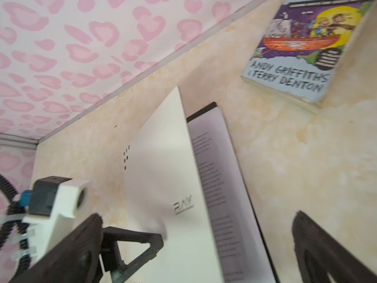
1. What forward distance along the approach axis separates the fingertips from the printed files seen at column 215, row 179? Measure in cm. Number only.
17.7
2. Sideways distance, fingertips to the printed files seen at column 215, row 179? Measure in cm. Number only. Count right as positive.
3.7
